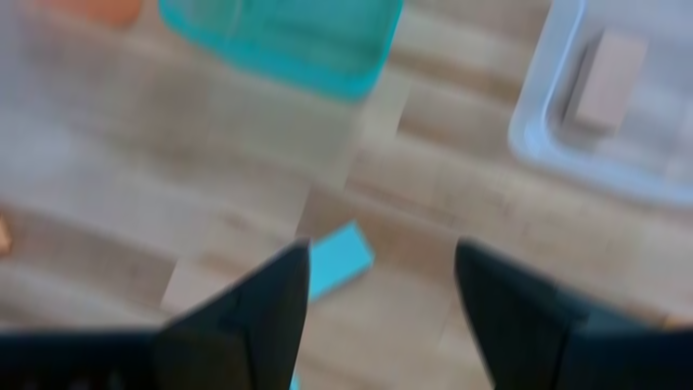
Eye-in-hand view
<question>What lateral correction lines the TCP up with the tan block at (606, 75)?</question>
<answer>15.6 cm right</answer>
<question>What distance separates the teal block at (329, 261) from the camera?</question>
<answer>23.6 cm</answer>
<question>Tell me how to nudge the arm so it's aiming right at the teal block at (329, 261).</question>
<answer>2.7 cm left, 6.9 cm down</answer>
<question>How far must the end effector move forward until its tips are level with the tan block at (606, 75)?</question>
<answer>14.7 cm</answer>
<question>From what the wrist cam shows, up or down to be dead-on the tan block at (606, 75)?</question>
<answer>Up</answer>
